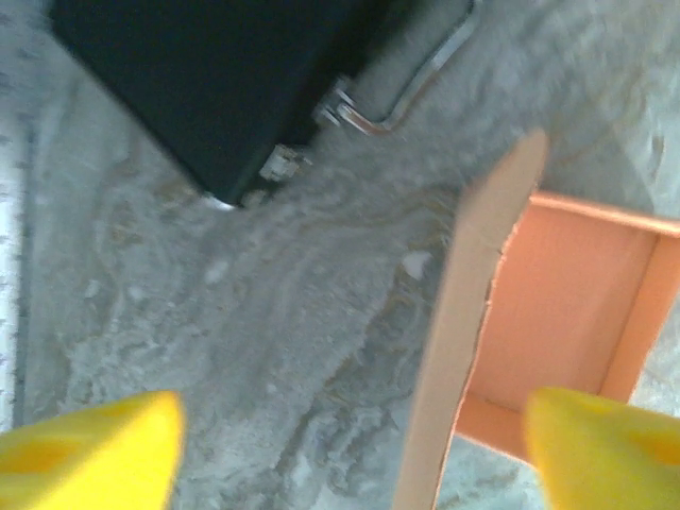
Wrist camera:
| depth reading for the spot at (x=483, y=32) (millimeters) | 242 |
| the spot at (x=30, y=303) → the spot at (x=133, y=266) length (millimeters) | 205 |
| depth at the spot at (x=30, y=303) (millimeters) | 504 |
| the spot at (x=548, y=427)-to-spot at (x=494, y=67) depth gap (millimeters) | 161 |
